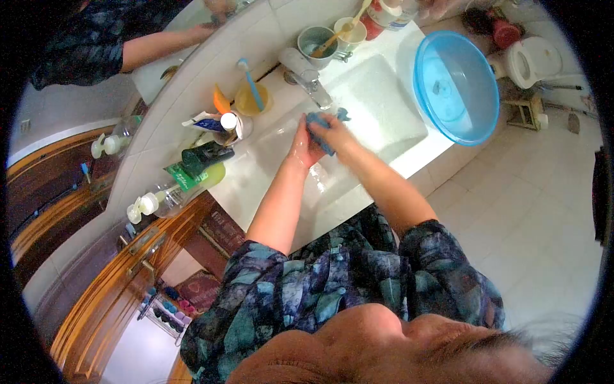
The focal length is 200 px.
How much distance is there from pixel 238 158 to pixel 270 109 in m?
0.16

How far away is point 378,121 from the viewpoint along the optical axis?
547 millimetres

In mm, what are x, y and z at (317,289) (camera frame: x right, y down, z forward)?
(12, 130, 253)

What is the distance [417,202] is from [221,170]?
0.50m

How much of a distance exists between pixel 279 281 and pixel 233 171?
0.36 meters

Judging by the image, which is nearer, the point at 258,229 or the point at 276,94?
the point at 258,229

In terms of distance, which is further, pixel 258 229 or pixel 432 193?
pixel 432 193

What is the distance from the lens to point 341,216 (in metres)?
0.57

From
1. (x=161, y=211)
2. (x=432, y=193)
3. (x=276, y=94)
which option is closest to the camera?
(x=161, y=211)

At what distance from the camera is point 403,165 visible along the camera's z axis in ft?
1.60

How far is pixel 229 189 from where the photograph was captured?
21.70 inches

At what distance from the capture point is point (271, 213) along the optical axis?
36.6cm

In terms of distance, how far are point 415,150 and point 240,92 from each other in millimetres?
466

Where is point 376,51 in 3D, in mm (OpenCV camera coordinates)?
(182, -387, 401)

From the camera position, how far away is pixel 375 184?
1.216 ft

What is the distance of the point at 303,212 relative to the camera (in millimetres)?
607

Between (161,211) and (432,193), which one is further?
(432,193)

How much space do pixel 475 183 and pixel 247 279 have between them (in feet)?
6.28

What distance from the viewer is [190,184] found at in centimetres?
35.0

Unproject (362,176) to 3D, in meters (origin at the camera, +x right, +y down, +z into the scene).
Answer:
(0.107, -0.039, 0.384)

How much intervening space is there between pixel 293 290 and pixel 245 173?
38.9 cm

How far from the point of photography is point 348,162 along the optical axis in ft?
1.26

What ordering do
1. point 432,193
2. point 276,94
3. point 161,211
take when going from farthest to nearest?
point 432,193
point 276,94
point 161,211
